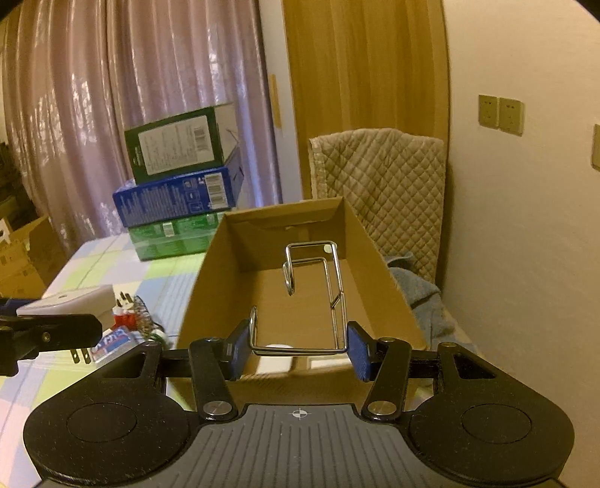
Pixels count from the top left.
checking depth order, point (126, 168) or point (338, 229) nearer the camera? The nearer to the camera, of point (126, 168) and point (338, 229), is point (338, 229).
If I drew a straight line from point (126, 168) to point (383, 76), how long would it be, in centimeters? The distance from point (126, 168) to point (383, 76) is 140.9 cm.
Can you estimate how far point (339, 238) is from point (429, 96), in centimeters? A straight line from point (429, 96) to point (339, 238) would be 58.7 cm long.
